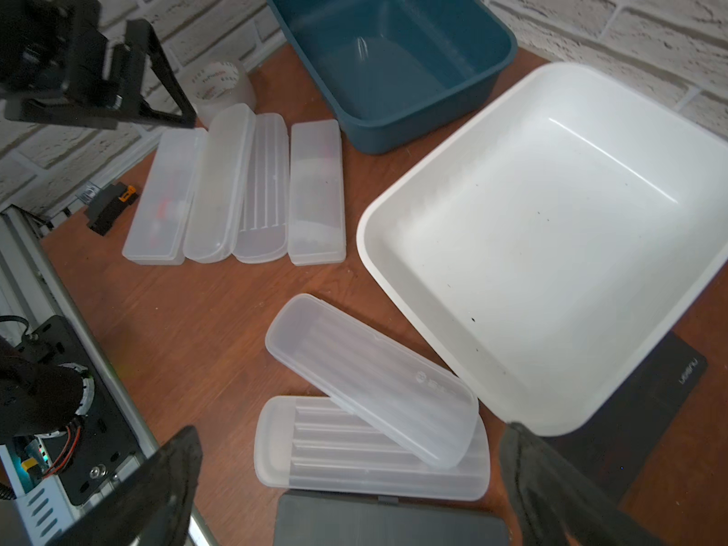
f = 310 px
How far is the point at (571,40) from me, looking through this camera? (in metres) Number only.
0.459
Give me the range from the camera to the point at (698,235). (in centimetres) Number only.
32.2
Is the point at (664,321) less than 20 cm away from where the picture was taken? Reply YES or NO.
NO
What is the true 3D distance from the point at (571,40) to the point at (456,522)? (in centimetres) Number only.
59.9
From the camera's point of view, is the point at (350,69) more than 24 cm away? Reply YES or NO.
YES
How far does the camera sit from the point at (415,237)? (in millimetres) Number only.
371
